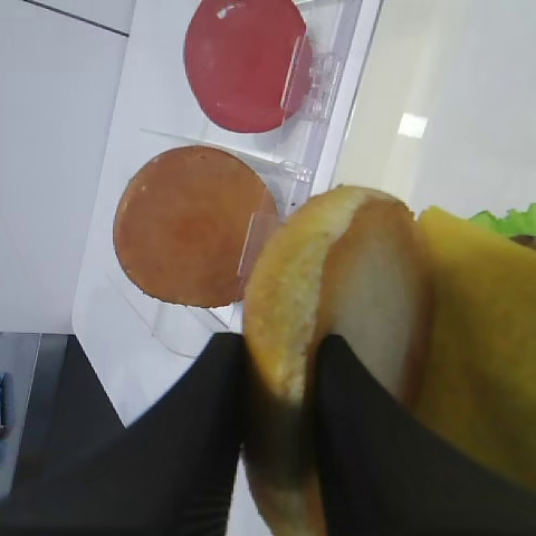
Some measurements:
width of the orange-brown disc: 7.0 cm.
